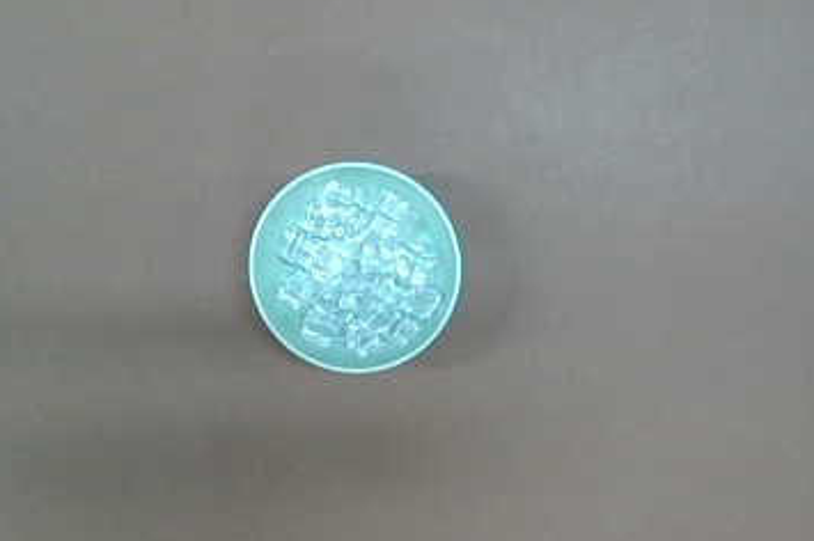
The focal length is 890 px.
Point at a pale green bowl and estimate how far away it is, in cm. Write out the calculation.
Location: (434, 230)
Endpoints: (279, 192), (430, 343)
Span in the image = √((430 - 279)² + (343 - 192)²) = 214 px
Physical span ≈ 13.6 cm
Depth = focal length · physical span / span in the image = 890 · 13.6 / 214 = 56.6 cm
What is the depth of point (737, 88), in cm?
60.8
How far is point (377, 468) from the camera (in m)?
0.638
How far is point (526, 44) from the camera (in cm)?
59.9
